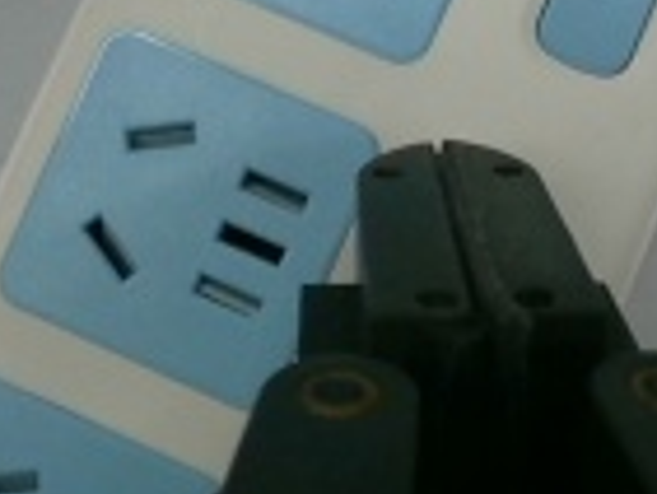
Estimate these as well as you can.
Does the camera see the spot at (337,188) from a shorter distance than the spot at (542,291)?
nope

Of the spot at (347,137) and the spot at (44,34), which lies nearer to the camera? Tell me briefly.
The spot at (347,137), by the look of it.

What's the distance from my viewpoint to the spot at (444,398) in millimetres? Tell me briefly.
Approximately 78 millimetres.

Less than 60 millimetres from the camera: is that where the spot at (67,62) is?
nope

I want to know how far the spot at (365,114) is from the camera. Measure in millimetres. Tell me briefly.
120 millimetres, roughly.

